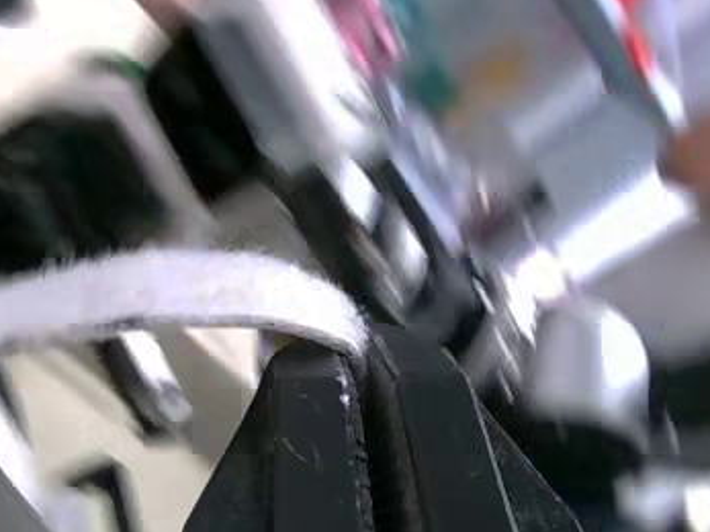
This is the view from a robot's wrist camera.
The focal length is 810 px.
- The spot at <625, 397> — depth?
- That's 33.5 cm.
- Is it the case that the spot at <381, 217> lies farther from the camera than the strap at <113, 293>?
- yes
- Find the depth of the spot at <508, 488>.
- Looks like 6.8 cm.
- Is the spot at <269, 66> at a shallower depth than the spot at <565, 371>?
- yes
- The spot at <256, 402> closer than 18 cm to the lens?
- yes
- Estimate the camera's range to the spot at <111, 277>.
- 7.1 cm.
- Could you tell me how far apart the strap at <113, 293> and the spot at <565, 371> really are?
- Close to 29.1 cm.
